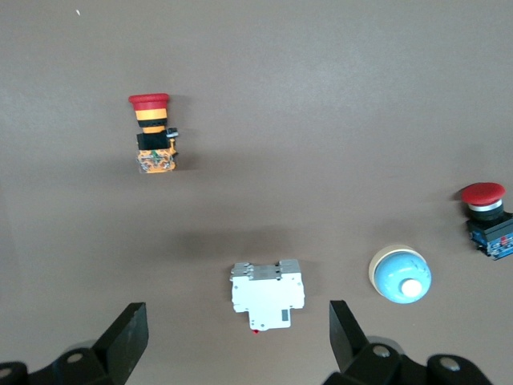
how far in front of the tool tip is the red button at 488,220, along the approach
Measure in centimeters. About 16.5 cm.
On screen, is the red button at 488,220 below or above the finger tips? The red button at 488,220 appears above the finger tips in the 2D image.
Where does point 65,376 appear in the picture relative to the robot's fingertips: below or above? Point 65,376 appears below the robot's fingertips in the picture.
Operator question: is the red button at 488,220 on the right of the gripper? yep
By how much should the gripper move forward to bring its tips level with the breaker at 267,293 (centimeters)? 16.2 cm along the approach axis.
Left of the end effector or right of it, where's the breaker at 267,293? Going by the photo, right.
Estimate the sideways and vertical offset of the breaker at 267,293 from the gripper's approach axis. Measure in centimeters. The gripper should go 2.2 cm to the right and 6.6 cm down.
